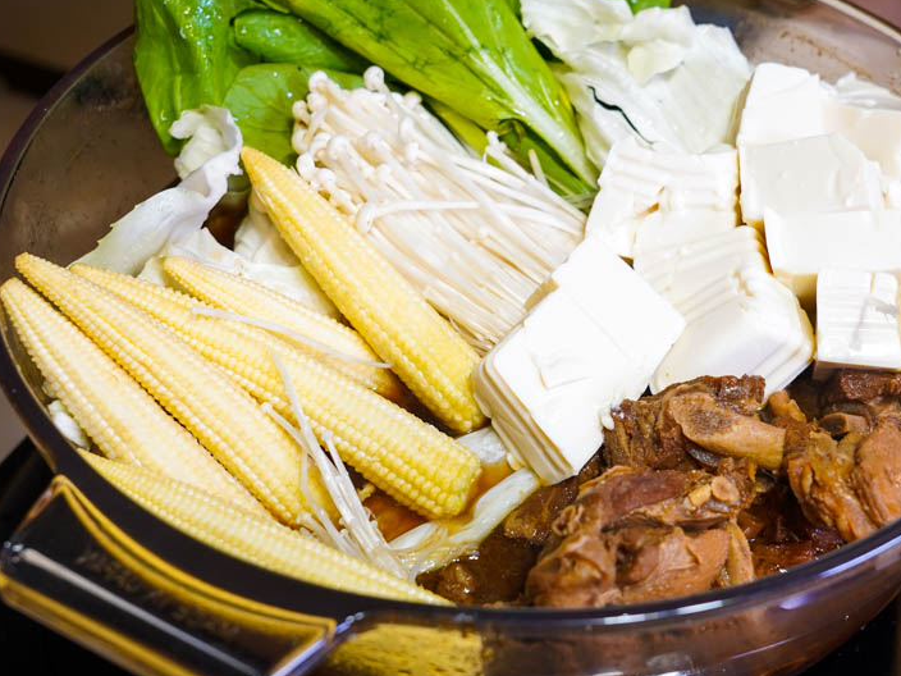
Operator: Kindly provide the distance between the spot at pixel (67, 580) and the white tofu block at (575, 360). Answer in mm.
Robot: 120 millimeters
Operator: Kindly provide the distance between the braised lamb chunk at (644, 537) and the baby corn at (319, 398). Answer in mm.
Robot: 85 millimeters
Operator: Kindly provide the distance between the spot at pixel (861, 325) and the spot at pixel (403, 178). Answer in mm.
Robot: 129 millimeters
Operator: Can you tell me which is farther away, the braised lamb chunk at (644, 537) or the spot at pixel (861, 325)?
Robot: The spot at pixel (861, 325)
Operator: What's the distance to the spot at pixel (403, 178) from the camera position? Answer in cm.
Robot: 34.9 centimeters
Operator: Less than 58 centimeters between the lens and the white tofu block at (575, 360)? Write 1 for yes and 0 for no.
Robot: 1
